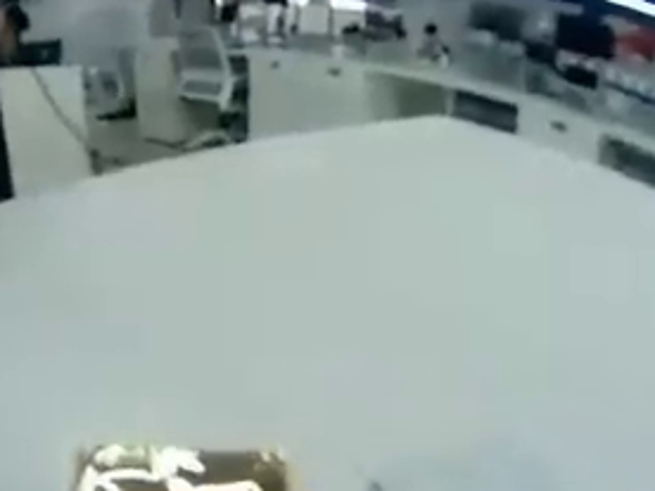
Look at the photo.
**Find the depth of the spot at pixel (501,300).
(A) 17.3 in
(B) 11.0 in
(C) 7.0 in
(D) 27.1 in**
B

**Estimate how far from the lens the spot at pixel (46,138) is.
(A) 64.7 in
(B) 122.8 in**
A

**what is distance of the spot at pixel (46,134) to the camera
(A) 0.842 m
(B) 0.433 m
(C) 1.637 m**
C

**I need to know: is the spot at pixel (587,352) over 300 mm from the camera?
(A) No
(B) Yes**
A

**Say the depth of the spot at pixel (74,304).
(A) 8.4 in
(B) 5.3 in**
A

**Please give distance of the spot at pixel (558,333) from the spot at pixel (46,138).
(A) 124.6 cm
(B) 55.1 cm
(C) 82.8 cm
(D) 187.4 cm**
D

